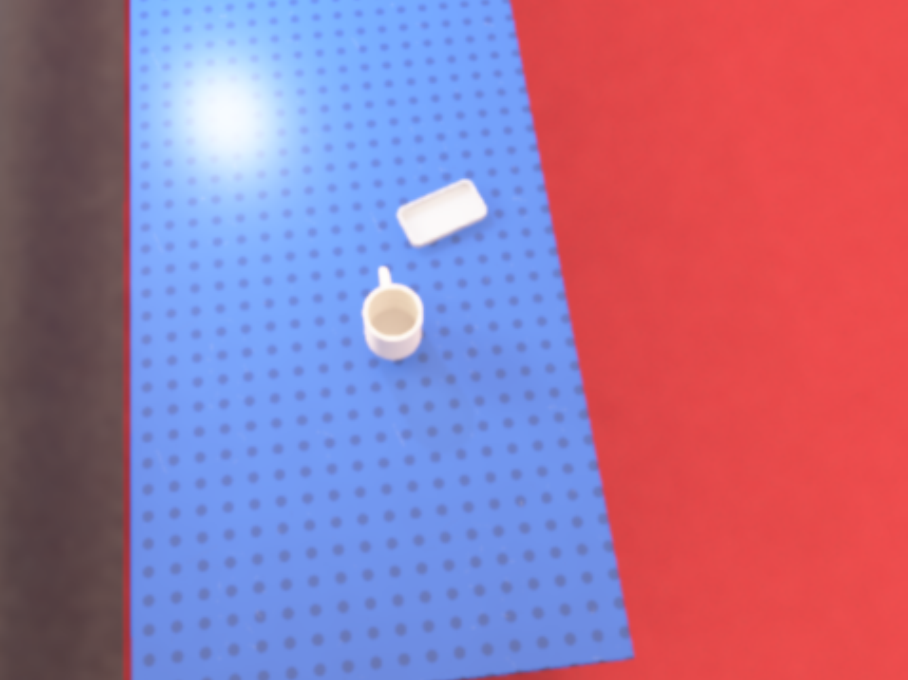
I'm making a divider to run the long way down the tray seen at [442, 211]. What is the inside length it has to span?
0.105m
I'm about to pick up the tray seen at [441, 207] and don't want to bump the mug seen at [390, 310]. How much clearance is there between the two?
0.069m
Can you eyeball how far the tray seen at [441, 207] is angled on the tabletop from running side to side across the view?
27°
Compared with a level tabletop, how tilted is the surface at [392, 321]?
1°
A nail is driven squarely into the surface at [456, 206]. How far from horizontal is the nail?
90°
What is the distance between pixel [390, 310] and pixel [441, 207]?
0.163m
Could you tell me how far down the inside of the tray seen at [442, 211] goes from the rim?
0.012m
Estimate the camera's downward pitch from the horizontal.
72°
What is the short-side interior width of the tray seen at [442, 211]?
0.053m
